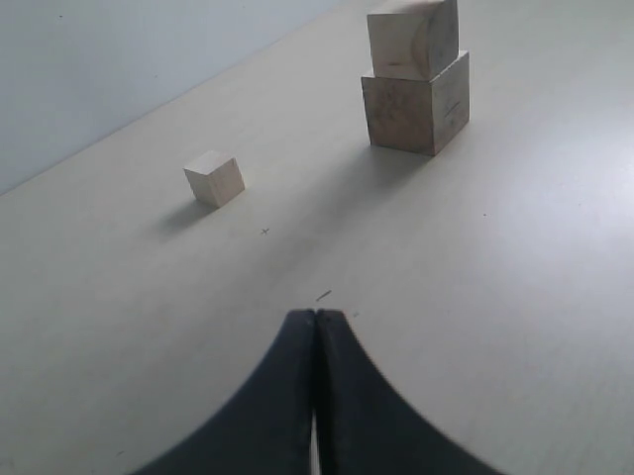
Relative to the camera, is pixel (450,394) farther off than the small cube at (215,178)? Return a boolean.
false
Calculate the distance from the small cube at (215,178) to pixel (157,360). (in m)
It comes to 0.183 m.
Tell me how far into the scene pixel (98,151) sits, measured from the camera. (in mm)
It's 668 mm away.
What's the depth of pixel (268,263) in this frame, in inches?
Estimated at 15.6 in.
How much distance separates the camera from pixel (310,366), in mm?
That's 92 mm.
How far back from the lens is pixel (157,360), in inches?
Around 13.5 in.
